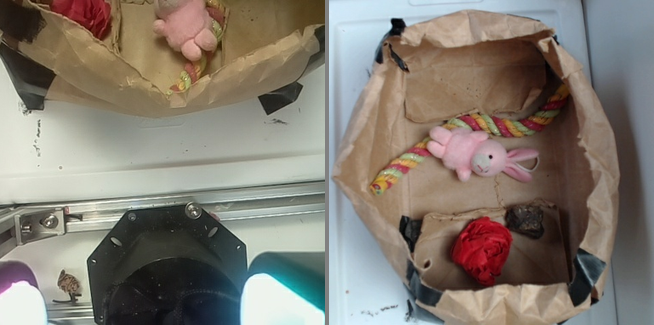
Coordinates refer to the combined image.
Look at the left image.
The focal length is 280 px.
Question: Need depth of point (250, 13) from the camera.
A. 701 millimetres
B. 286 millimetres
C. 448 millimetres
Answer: B

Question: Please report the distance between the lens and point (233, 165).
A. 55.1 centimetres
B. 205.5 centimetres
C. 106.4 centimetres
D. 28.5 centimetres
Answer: D

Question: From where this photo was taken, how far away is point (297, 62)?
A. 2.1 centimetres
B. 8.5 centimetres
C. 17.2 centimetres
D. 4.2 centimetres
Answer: C

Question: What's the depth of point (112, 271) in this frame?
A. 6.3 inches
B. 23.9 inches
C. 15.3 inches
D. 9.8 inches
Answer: D

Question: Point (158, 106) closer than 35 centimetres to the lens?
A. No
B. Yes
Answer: B

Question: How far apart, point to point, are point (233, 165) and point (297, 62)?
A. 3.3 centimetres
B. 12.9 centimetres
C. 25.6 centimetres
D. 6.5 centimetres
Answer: B

